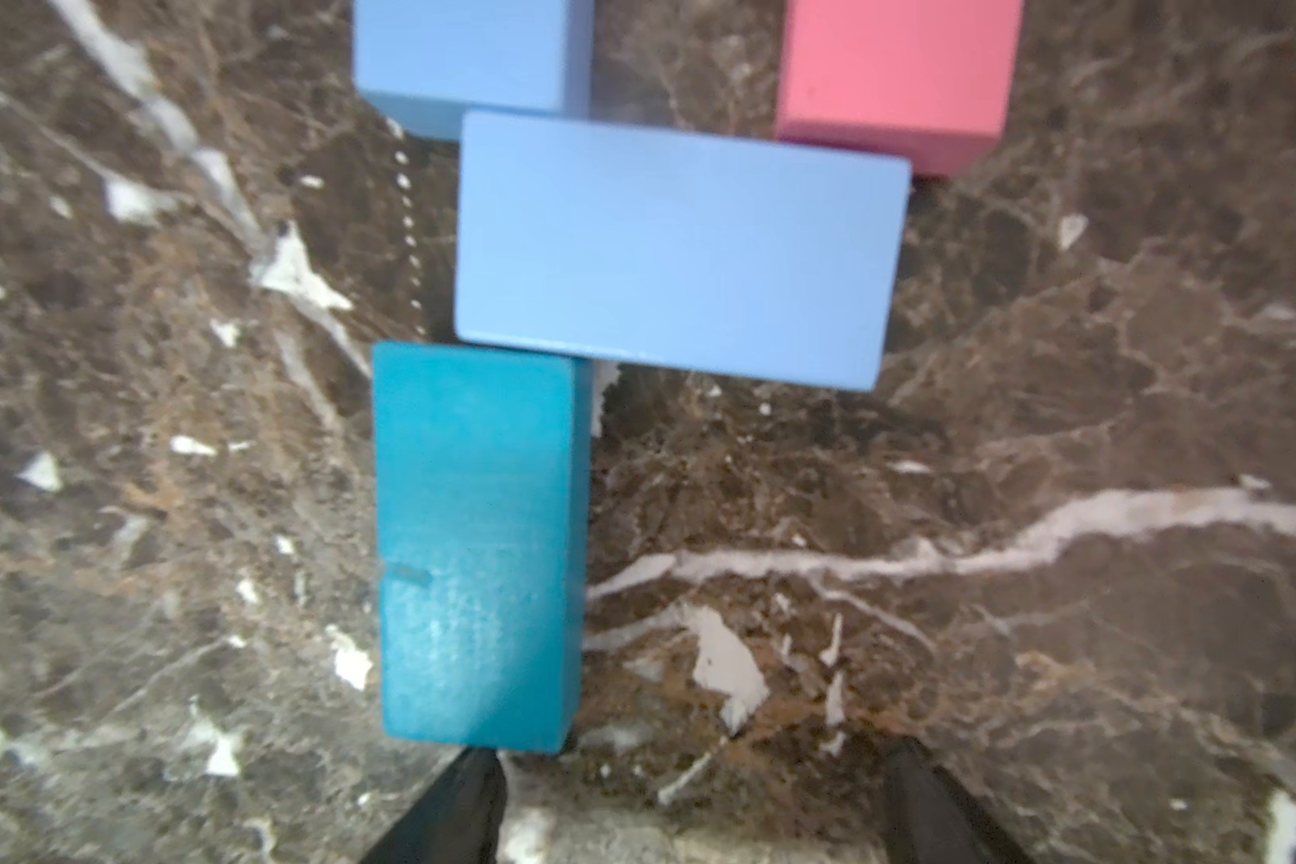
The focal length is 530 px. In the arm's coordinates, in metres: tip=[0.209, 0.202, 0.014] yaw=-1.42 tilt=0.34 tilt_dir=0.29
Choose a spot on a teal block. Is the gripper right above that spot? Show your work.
Teal block: pixel (479, 417)
Going straight down, the gripper lands at: (694, 746)
Offset right in the picture ≈ -0.031 m
Offset up in the picture ≈ 0.059 m
Picture right, in the arm's axes = (cos(yaw), sin(yaw)) = (cos(-1.42), sin(-1.42)) = (0.150, -0.989)
Picture up, in the arm's axes = (-sin(yaw), cos(yaw)) = (0.989, 0.150)
Move = offset right × picture right + offset up × picture up = -0.031 × (0.150, -0.989) + 0.059 × (0.989, 0.150) = (0.054, 0.040) m
New position = tip + move = (0.209, 0.202) + (0.054, 0.040) = (0.263, 0.242) m
Length of the move = √(0.054² + 0.040²) = 0.067 m
Lined up (within 0.02 m)? 0.067 ≥ 0.02, so no
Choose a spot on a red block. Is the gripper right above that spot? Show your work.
Red block: pixel (895, 79)
Going straight down, the gripper lands at: (694, 746)
Offset right in the picture ≈ 0.026 m
Offset up in the picture ≈ 0.100 m
Picture right, in the arm's axes = (cos(yaw), sin(yaw)) = (cos(-1.42), sin(-1.42)) = (0.150, -0.989)
Picture up, in the arm's axes = (-sin(yaw), cos(yaw)) = (0.989, 0.150)
Move = offset right × picture right + offset up × picture up = 0.026 × (0.150, -0.989) + 0.100 × (0.989, 0.150) = (0.103, -0.011) m
New position = tip + move = (0.209, 0.202) + (0.103, -0.011) = (0.312, 0.191) m
Length of the move = √(0.103² + (-0.011)²) = 0.104 m
Lined up (within 0.02 m)? 0.104 ≥ 0.02, so no
